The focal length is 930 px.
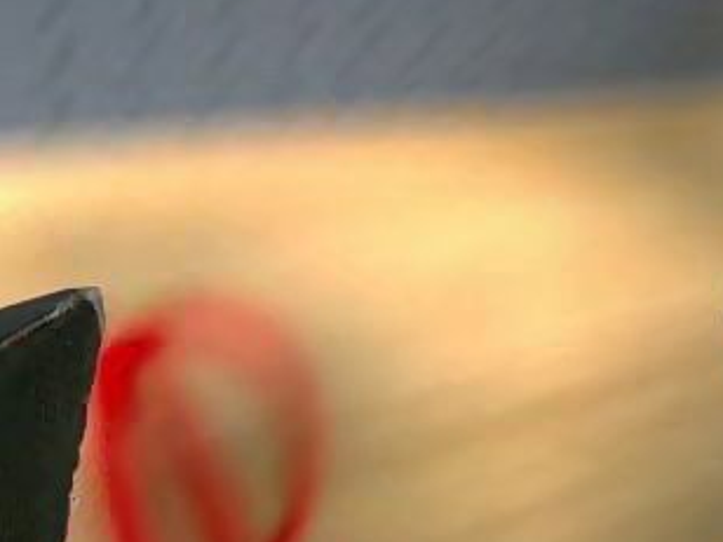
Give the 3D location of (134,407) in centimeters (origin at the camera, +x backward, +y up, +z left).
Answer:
(-24.0, -3.5, 5.9)

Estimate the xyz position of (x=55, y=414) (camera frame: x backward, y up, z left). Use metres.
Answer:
(-0.090, -0.014, 0.030)

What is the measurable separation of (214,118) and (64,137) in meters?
0.05

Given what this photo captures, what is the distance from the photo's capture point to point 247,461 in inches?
9.49

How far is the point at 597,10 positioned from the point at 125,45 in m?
0.17

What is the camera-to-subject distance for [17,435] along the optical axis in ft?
0.26

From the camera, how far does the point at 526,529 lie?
0.25 meters

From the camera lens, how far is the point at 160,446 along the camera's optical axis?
0.24 meters

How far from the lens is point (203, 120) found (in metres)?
0.29

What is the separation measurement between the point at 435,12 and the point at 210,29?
0.246 feet

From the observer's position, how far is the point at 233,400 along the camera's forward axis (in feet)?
0.82

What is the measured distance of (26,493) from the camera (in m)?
0.08

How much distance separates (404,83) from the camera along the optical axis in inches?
12.45

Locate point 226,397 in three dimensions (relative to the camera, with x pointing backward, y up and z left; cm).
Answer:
(-24.9, -3.4, 3.6)

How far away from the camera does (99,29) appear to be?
253 mm
